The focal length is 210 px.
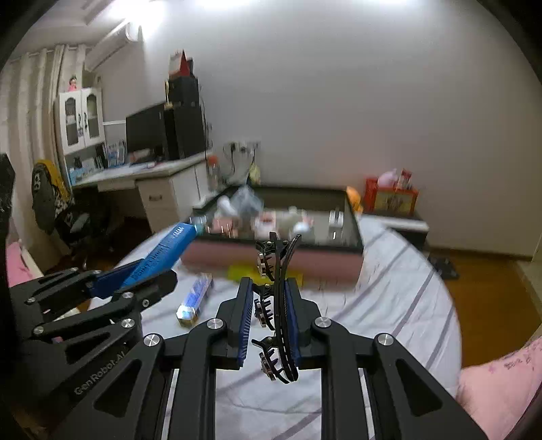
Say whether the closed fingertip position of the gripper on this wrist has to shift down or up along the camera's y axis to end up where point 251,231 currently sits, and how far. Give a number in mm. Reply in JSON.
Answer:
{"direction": "up", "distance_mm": 38}

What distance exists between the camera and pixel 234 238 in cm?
27.8

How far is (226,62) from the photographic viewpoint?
1077 mm

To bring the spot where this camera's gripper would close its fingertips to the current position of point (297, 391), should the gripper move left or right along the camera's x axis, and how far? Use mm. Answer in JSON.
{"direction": "right", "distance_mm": 27}

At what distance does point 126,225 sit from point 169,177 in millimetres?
1561

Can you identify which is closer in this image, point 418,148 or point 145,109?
point 418,148

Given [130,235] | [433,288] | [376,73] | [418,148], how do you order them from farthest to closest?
1. [130,235]
2. [418,148]
3. [376,73]
4. [433,288]

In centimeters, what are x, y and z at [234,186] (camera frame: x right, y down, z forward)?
(-7.6, -10.8, 48.4)

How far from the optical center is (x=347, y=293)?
246 mm

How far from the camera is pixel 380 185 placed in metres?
1.115

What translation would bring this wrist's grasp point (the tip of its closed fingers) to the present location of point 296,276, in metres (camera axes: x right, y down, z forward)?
(0.039, 0.023, 0.145)

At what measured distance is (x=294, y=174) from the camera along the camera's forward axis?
138.5 centimetres

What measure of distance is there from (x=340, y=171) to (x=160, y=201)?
1158 millimetres

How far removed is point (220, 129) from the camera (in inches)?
53.12

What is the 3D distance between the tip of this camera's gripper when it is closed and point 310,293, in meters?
0.143

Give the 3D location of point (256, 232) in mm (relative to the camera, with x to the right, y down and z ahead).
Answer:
(-15, 0, 323)

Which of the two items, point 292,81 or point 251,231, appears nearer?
point 251,231

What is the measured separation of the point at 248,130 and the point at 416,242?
1.289 metres

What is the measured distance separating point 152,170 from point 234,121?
2.129 feet

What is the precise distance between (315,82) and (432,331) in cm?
137.0

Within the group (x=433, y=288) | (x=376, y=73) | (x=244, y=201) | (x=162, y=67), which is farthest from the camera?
(x=162, y=67)

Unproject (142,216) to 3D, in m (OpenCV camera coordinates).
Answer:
(-1.407, -0.181, 2.065)

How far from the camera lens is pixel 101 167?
68.07 inches

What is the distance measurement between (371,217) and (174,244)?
1.150 meters

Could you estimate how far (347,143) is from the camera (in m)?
1.186

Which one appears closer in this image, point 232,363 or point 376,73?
point 232,363

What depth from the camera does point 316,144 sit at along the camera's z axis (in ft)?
4.082
